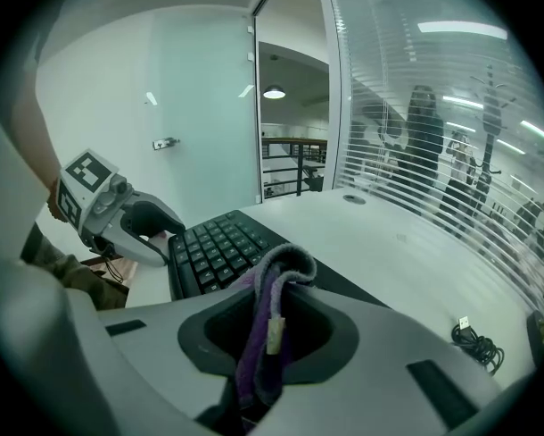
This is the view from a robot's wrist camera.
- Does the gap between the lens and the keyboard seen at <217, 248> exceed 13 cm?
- Yes
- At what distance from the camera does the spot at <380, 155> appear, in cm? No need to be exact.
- The depth is 34 cm.
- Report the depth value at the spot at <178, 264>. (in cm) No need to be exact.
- About 14 cm.
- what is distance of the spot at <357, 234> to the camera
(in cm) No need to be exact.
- The camera is 22 cm from the spot at <357, 234>.
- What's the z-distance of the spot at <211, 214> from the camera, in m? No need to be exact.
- I'd estimate 1.28 m.
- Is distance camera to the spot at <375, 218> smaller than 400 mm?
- Yes
